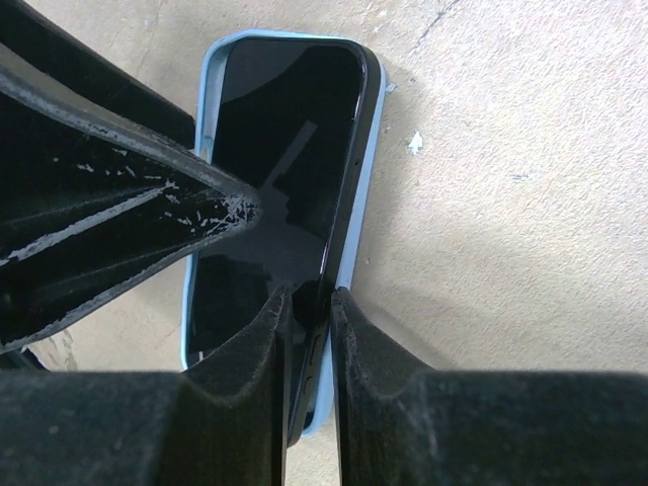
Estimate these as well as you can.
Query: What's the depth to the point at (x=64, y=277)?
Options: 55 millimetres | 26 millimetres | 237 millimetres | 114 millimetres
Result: 114 millimetres
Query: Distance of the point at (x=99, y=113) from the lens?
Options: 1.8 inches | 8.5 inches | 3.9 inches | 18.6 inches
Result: 3.9 inches
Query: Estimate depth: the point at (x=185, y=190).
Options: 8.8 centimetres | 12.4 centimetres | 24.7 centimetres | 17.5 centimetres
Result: 12.4 centimetres
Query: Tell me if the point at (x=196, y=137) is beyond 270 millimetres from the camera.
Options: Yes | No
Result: No
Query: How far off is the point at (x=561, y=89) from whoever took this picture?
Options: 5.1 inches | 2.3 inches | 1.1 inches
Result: 5.1 inches
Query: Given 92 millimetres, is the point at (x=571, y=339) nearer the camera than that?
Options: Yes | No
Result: No
